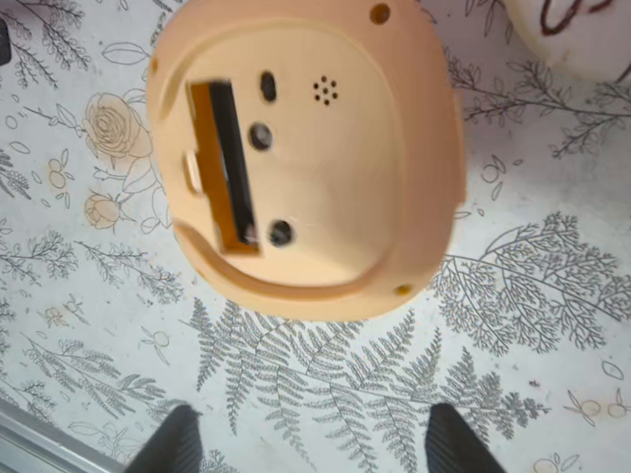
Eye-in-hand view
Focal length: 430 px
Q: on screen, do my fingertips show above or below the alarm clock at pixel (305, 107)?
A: below
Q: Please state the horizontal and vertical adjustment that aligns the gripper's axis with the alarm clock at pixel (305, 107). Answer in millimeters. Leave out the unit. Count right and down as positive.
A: [-3, -57]
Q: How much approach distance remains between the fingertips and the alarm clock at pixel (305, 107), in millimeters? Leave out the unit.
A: 43
